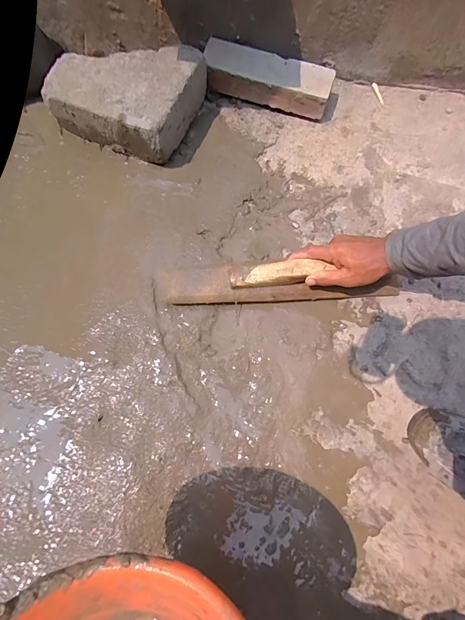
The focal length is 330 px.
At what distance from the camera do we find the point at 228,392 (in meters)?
0.524

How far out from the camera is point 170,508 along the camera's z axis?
0.472 metres

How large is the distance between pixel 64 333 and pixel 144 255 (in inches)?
7.35

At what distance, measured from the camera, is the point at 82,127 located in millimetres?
619

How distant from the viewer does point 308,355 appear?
0.537 m

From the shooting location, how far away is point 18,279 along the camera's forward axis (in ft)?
1.896

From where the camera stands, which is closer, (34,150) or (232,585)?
(232,585)

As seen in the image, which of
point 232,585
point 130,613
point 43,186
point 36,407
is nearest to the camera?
point 130,613

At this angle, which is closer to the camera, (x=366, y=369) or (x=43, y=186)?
(x=366, y=369)

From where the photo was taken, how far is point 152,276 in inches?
22.48

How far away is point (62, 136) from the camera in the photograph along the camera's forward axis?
0.654 m

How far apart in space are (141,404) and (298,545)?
11.91 inches

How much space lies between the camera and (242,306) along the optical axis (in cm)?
56.0

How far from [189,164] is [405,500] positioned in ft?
2.174

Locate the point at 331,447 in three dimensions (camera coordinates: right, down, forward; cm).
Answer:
(15.0, 20.9, 50.0)

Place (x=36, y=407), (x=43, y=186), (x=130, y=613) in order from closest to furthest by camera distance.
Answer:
1. (x=130, y=613)
2. (x=36, y=407)
3. (x=43, y=186)

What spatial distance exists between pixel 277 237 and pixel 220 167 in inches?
7.14

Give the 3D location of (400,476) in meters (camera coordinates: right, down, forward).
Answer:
(0.250, 0.247, 0.489)

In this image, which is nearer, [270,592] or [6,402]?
[270,592]

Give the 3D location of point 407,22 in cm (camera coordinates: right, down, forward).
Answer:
(31.0, -51.1, 58.5)

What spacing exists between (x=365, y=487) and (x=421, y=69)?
0.779 m

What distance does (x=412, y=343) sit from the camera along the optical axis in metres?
0.546

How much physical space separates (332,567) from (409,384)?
0.287 m
